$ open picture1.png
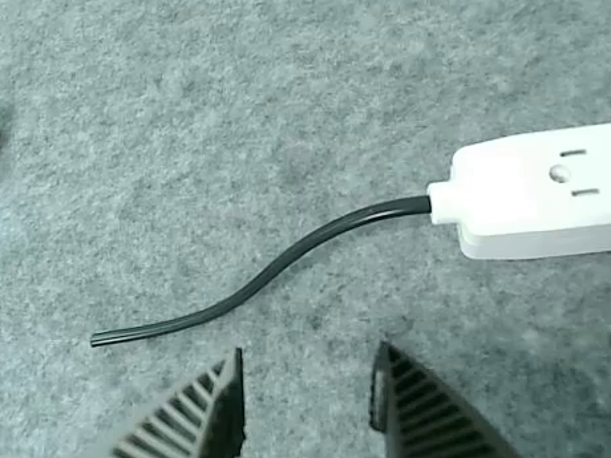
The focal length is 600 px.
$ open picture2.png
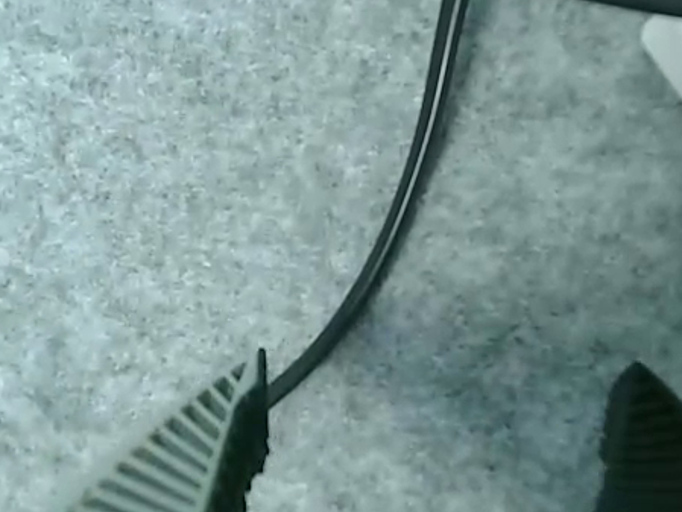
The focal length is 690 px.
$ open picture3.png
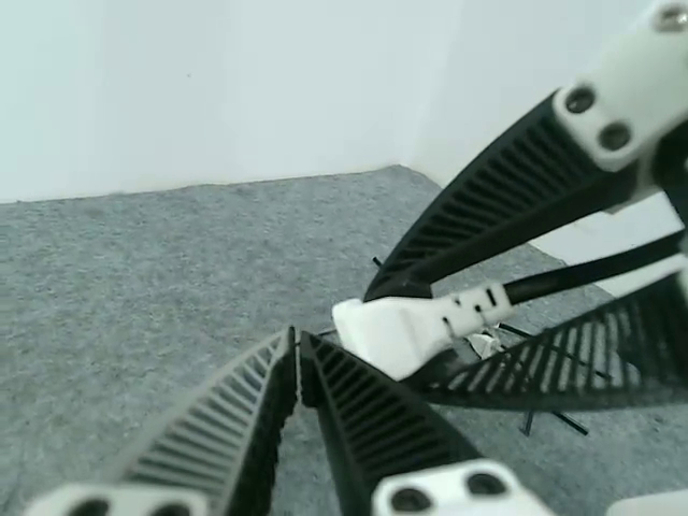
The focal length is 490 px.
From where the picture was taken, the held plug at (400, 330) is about 12.6 centimetres away.
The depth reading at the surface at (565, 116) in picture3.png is 11.3 centimetres.
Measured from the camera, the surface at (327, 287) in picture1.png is 18.7 centimetres away.
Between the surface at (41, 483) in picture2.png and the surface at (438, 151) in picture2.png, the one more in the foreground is the surface at (438, 151) in picture2.png.
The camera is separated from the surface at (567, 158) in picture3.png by 11.0 centimetres.
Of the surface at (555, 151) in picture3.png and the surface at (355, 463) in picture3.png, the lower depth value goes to the surface at (355, 463) in picture3.png.
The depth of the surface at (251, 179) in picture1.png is 21.6 centimetres.
